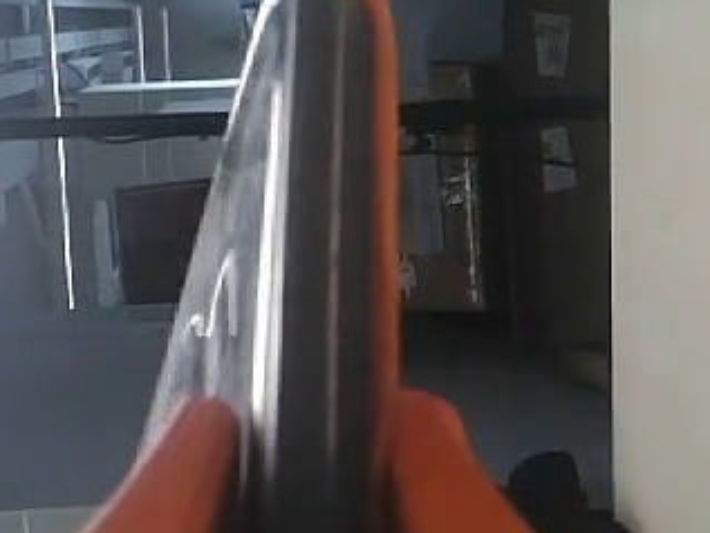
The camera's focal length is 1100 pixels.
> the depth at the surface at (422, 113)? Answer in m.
1.57
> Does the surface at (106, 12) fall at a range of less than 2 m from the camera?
Nope
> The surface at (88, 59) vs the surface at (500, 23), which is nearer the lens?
surface at (500, 23)
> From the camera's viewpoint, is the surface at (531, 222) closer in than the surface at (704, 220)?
Nope
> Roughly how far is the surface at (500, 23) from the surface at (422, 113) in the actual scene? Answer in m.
0.53
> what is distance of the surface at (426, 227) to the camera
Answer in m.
1.96
